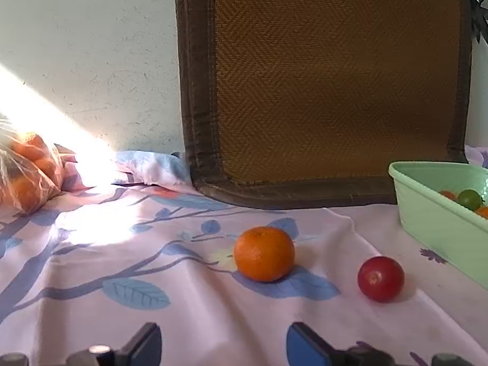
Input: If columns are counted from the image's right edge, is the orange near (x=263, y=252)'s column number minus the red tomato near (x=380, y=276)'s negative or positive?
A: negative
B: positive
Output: B
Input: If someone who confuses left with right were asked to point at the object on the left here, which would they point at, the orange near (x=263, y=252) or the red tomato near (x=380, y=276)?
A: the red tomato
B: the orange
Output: A
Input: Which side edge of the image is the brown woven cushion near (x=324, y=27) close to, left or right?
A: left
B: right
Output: B
